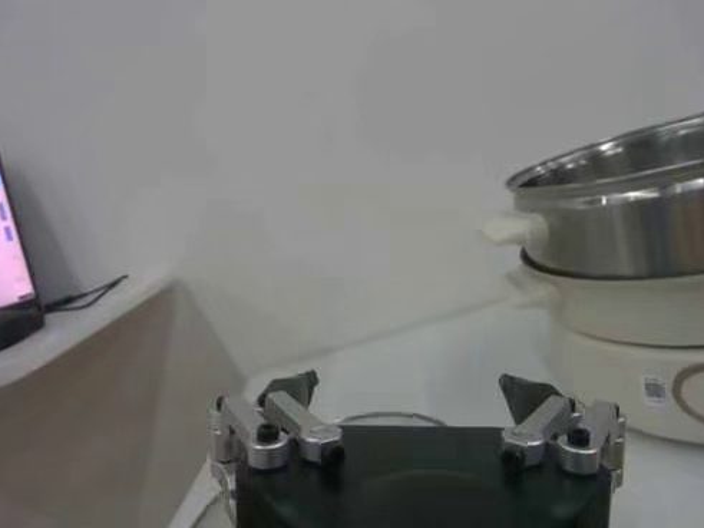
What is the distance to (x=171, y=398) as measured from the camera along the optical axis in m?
0.833

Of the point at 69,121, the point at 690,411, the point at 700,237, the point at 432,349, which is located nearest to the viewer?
the point at 700,237

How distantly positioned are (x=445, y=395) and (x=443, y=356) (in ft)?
0.307

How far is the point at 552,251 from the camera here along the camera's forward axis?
14.53 inches

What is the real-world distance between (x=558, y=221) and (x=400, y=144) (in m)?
0.389

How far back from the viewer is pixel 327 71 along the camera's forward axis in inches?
26.99

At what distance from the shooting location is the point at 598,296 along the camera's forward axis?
1.130 ft

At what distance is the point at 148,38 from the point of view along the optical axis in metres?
0.698

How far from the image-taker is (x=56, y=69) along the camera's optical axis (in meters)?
0.721

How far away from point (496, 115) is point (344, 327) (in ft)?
1.326

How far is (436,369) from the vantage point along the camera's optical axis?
0.614 metres

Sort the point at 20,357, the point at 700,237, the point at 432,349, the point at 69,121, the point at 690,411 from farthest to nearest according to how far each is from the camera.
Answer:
1. the point at 69,121
2. the point at 432,349
3. the point at 20,357
4. the point at 690,411
5. the point at 700,237

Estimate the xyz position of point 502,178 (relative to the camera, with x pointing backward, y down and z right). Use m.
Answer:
(-0.700, -0.129, 0.229)

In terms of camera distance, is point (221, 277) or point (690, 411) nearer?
point (690, 411)

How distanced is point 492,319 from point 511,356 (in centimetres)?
12.3

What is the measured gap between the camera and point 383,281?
752mm

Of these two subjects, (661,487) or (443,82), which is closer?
(661,487)

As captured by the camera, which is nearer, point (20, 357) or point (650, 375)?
point (650, 375)

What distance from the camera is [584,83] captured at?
0.660 m

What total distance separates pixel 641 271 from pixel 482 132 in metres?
0.428

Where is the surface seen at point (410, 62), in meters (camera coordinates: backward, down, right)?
(-0.673, -0.289, 0.085)

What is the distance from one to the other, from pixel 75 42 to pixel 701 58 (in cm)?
90.6

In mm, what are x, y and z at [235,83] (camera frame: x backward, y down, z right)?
(-701, -261, -167)
